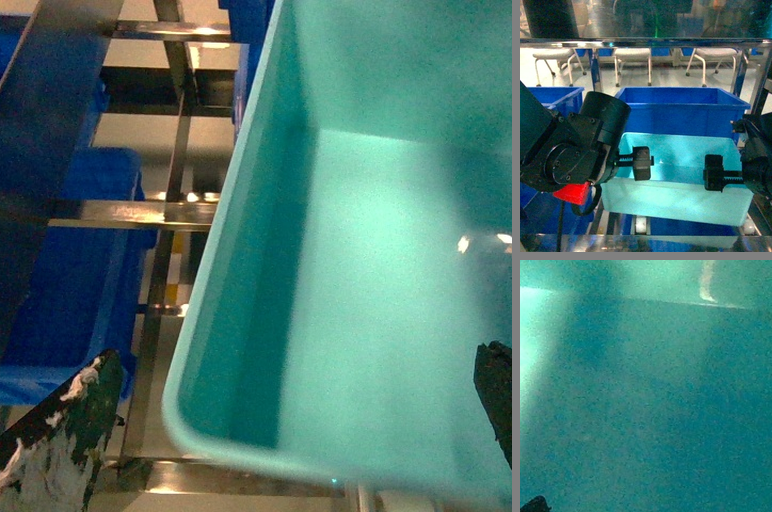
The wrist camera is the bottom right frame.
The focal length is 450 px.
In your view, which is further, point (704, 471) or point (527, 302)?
point (527, 302)

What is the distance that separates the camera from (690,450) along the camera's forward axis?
0.257 metres

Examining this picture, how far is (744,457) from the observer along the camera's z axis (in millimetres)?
249

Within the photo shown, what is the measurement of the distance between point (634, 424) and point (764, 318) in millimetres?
110

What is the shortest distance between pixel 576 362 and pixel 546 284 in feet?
0.218

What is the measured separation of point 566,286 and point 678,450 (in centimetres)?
14.8

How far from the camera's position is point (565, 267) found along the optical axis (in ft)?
1.052

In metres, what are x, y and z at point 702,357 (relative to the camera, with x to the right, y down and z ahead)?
(0.038, -0.019, 0.299)

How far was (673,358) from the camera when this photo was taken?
0.998 feet

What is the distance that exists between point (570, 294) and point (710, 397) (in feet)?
0.419

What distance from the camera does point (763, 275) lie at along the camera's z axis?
275 millimetres

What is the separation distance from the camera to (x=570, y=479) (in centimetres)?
25.1

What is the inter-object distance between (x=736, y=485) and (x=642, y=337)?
12.5 cm

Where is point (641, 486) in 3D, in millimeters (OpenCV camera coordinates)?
(-2, 55, 245)

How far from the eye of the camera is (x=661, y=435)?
26.1 cm

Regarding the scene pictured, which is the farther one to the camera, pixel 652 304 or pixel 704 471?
pixel 652 304

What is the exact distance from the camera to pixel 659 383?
303mm

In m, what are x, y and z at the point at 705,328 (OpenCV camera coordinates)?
(0.041, -0.039, 0.306)

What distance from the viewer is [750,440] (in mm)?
256

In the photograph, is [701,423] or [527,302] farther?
[527,302]

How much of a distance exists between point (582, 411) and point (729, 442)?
9.4 cm
